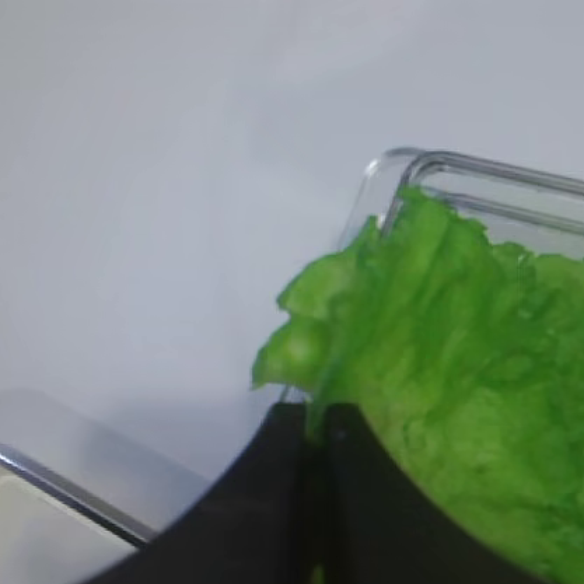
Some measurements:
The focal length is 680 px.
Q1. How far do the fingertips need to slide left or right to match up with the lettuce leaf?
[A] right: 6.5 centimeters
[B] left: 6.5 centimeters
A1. A

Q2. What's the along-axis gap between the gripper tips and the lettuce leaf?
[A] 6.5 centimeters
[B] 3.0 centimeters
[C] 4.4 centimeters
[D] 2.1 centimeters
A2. C

